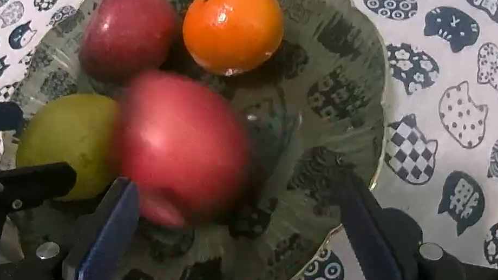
Q1. how wide is the blurred apple at x=182, y=144, more than 1 in? Return a boolean.
A1. True

Q2. From where this photo was taken, how far away is the blurred apple at x=182, y=144?
A2. It's 5.6 in away.

Q3. depth from camera for the crowded plate at x=350, y=52
A3. I'd estimate 8.2 in.

